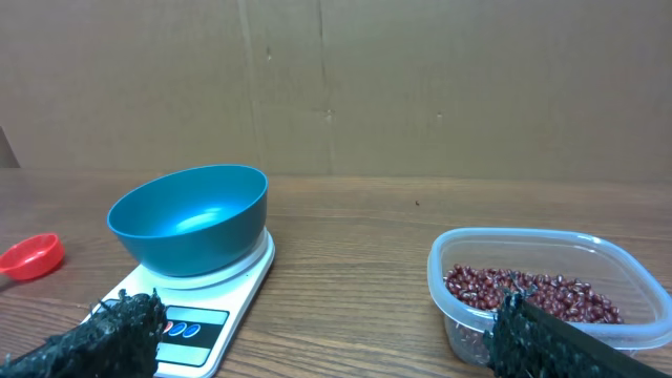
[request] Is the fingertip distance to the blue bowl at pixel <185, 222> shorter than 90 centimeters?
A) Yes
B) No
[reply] A
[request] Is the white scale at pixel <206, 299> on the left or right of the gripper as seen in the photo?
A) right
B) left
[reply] B
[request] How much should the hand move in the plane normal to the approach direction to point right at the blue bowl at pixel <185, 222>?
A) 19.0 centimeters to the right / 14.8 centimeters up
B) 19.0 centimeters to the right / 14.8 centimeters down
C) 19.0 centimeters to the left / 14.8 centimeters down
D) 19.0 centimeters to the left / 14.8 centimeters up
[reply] C
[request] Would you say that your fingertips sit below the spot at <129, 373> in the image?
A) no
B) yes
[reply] A
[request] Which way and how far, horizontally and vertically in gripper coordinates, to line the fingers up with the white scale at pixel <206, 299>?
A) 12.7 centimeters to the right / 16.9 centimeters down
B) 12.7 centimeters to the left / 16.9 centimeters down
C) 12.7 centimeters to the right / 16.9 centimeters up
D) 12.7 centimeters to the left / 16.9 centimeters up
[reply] B
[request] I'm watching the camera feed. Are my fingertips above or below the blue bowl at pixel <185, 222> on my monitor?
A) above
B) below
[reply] B
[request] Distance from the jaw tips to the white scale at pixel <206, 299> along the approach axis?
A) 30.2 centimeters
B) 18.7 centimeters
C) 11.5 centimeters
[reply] B
